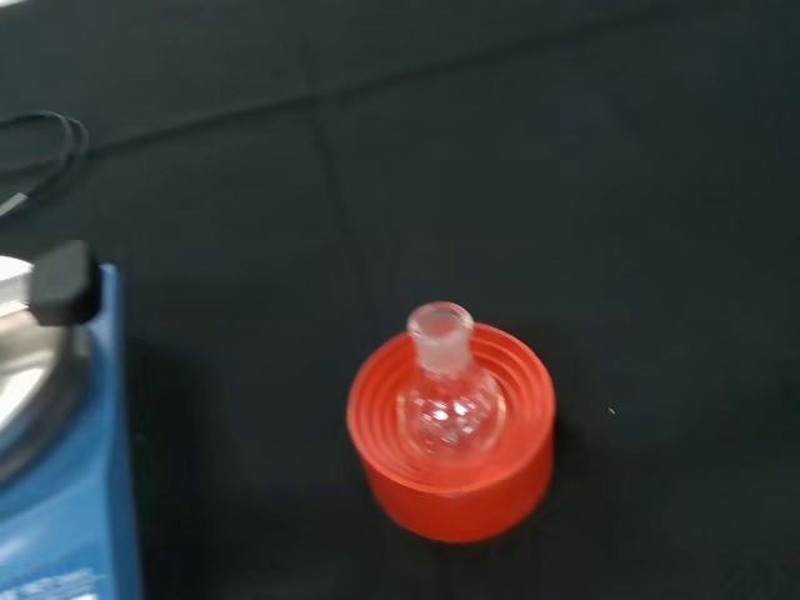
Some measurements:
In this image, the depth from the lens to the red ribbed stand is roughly 13 inches.
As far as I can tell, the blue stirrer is 13 inches from the camera.
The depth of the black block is 14 inches.
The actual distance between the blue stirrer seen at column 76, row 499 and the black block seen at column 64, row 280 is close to 4 inches.
